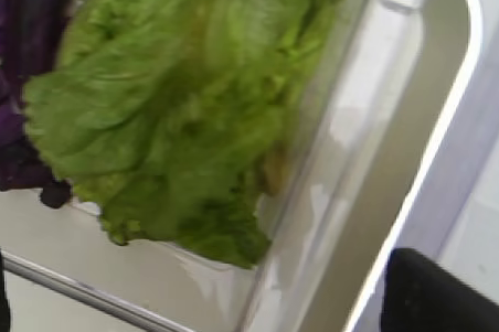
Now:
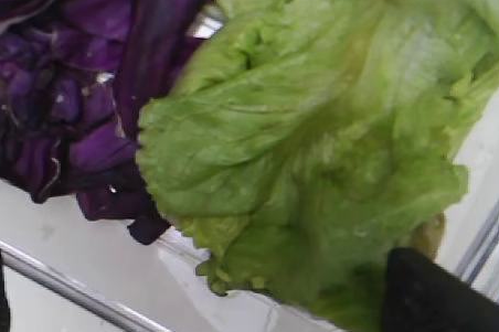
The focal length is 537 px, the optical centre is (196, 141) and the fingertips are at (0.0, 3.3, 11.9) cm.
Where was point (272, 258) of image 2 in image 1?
[144, 204]
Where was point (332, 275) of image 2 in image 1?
[186, 210]
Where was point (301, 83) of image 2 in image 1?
[153, 49]
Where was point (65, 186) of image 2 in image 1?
out of view
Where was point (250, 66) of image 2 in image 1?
[110, 38]
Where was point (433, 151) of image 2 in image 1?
[261, 96]
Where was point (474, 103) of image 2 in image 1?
[300, 52]
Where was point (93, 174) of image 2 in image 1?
out of view
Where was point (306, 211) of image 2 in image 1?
[169, 161]
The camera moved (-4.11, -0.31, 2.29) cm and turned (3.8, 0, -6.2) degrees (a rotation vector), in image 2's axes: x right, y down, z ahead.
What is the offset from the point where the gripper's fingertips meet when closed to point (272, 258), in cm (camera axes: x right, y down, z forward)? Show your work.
In image 1: (144, 204)
Lens distortion: small
Without the rotation = (144, 204) rotated by (-3.8, 0, 6.2) degrees = (135, 234)
Disparity in x = 135 - 272 = -137 px
Pixels from centre = 135 - 196 = -61 px
Depth = (focal length · move right - pixels from centre · move ahead) / disparity = (537 · (-4.11) - (-61) · 2.29) / (-137) = (-2207.07 - (-139.69)) / (-137) = -2067.38 / (-137) = 15.1 cm
Right of the camera = (x - centre x) · depth / focal length = (272 - 196) · 15.1 / 537 = 2.1 cm
Down from the camera = (y - centre y) · depth / focal length = (258 - 141) · 15.1 / 537 = 3.3 cm
Offset = (right, down, depth) - fingertips = (2.1, 3.3, 15.1) - (0.0, 3.3, 11.9) = (2.1, 0.0, 3.2) cm
Is that point where the fingertips would close? no
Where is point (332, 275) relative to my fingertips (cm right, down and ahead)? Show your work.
In image 1: (186, 210)
Lens distortion: small
Without the rotation = (186, 210) rotated by (-3.8, 0, 6.2) degrees = (176, 245)
Disparity in x = 176 - 332 = -156 px
Pixels from centre = 176 - 196 = -20 px
Depth = (focal length · move right - pixels from centre · move ahead) / disparity = (537 · (-4.11) - (-20) · 2.29) / (-156) = (-2207.07 - (-45.8)) / (-156) = -2161.27 / (-156) = 13.9 cm
Right of the camera = (x - centre x) · depth / focal length = (332 - 196) · 13.9 / 537 = 3.5 cm
Down from the camera = (y - centre y) · depth / focal length = (275 - 141) · 13.9 / 537 = 3.5 cm
Offset = (right, down, depth) - fingertips = (3.5, 3.5, 13.9) - (0.0, 3.3, 11.9) = (3.5, 0.2, 2.0) cm
Is that point where the fingertips would close? no
